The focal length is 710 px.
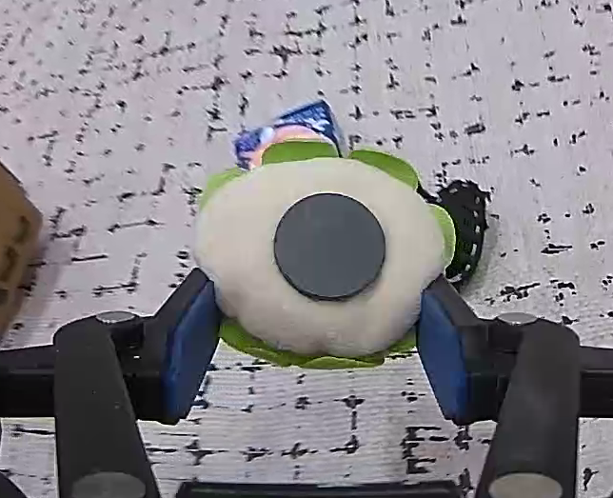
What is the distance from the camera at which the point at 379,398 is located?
28.0 cm

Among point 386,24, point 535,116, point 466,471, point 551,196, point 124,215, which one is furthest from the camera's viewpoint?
point 386,24

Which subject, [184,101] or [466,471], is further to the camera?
[184,101]

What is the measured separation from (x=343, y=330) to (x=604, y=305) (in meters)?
0.170

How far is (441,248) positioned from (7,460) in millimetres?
248

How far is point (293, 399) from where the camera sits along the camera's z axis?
0.293 metres

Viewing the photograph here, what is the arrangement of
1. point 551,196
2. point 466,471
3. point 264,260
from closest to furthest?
point 264,260
point 466,471
point 551,196

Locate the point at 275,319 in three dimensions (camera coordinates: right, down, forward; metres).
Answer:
(-0.006, 0.014, 0.140)

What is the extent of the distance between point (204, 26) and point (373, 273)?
357 millimetres

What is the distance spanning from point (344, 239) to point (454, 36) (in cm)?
28.3

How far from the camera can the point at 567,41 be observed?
1.162ft

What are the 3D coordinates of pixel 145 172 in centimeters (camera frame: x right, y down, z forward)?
(-9.1, -4.2, 39.4)

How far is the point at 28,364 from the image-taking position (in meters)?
0.092

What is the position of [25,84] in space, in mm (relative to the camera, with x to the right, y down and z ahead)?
(-211, -116, 490)

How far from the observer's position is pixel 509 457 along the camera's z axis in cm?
6.8

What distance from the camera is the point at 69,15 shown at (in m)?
0.525

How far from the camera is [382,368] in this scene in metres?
0.287

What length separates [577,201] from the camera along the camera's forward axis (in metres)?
0.304

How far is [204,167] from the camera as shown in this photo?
1.261ft

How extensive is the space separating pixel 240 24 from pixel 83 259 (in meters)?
0.187

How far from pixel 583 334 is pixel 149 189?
0.783 ft

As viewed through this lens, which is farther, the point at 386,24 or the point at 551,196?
the point at 386,24

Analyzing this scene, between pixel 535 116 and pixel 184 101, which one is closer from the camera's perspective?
pixel 535 116
